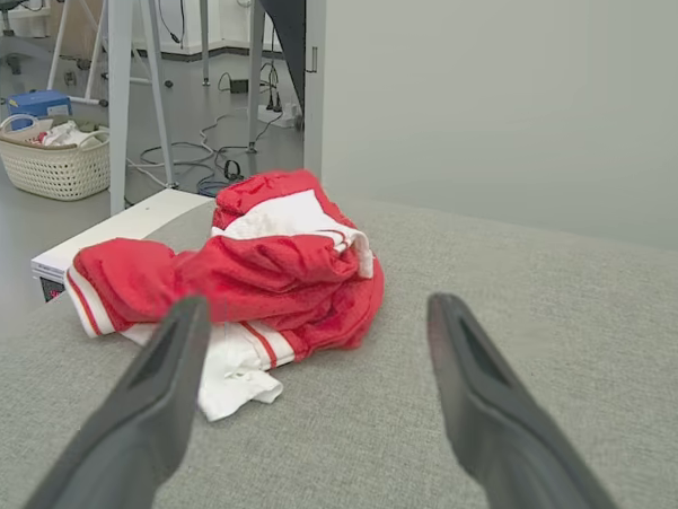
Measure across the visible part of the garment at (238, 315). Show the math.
Physical span ≈ 9.2 cm
Edges: (206, 241), (274, 398)
Apparent span = sqrt((274 - 206)^2 + (398 - 241)^2) = 171 px
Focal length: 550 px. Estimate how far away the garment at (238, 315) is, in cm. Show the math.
Depth = focal length * physical span / apparent span = 550 * 9.2 / 171 = 29.6 cm
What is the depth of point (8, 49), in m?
2.568
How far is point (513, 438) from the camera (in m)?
0.073
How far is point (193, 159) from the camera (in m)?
1.732
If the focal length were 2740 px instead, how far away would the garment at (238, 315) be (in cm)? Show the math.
Depth = focal length * physical span / apparent span = 2740 * 9.2 / 171 = 147.4 cm
